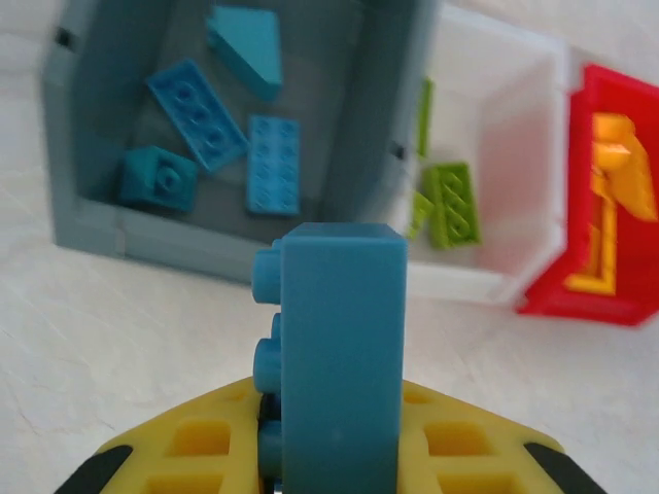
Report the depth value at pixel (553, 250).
25.7 centimetres.
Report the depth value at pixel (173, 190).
24.4 centimetres.
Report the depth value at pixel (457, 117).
32.7 centimetres.
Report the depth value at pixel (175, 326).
26.0 centimetres.
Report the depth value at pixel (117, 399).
24.8 centimetres.
